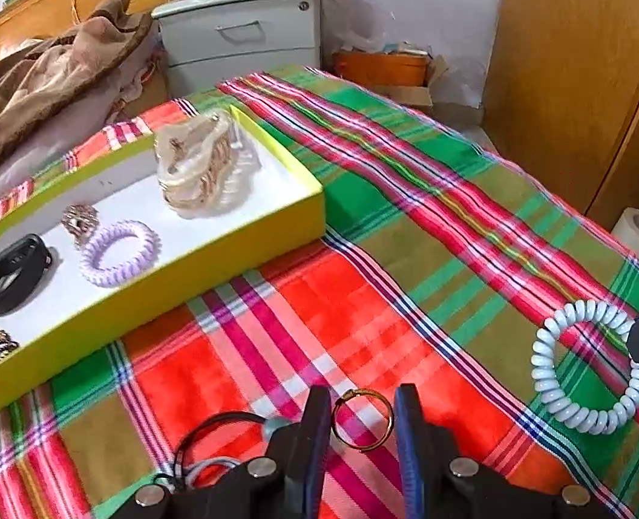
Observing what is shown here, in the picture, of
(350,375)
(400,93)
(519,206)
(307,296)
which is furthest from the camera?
(400,93)

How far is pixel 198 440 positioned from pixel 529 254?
21.0 cm

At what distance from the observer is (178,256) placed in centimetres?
16.9

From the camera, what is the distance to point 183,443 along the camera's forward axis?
13.8 cm

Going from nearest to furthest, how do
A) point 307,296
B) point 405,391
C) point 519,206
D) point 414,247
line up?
point 405,391, point 307,296, point 414,247, point 519,206

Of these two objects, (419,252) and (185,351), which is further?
(419,252)

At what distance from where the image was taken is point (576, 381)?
0.470 feet

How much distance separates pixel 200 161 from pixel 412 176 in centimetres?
14.5

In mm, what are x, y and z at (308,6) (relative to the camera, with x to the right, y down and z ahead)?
(-43, -585, 717)

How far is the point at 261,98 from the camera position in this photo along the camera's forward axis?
354 mm

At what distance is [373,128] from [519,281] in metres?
0.180

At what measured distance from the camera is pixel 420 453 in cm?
7.8

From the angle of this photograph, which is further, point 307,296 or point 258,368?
point 307,296

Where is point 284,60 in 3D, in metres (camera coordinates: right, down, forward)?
(-0.096, -0.485, 0.815)

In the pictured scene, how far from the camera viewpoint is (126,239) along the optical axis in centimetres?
22.4

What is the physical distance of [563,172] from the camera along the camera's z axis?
782 mm

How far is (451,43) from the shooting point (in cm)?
113.0

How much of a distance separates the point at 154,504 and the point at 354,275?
0.501ft

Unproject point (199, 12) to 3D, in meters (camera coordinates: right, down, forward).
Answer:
(-0.296, -0.585, 0.704)

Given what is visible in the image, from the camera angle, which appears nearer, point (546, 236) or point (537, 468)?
point (537, 468)

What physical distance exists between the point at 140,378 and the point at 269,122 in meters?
0.250

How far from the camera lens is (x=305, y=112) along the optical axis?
0.327m

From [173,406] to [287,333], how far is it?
0.065 meters
